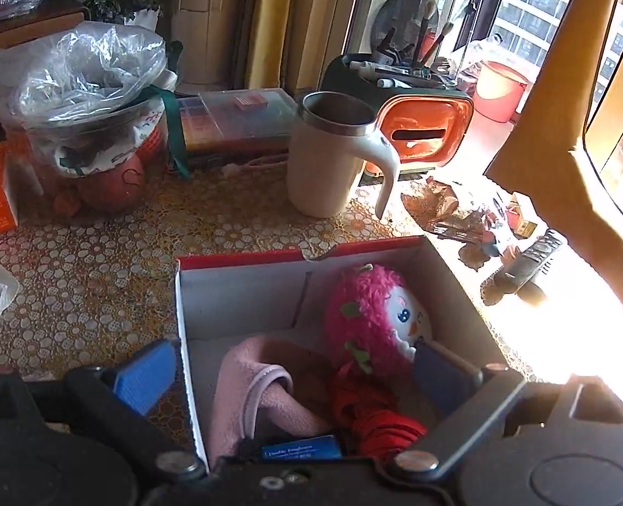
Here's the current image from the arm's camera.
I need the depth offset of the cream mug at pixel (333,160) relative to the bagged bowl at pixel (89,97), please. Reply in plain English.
116 mm behind.
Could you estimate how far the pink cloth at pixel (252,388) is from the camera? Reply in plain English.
It's 252 mm away.
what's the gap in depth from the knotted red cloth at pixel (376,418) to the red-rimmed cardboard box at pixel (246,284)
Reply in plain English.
46 mm farther.
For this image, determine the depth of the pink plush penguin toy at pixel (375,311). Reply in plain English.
Estimated at 289 mm.
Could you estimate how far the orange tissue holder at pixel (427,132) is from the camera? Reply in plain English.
About 544 mm.
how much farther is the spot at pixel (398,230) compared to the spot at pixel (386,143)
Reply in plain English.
About 78 mm.
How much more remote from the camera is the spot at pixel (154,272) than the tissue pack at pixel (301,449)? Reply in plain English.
About 144 mm further away.
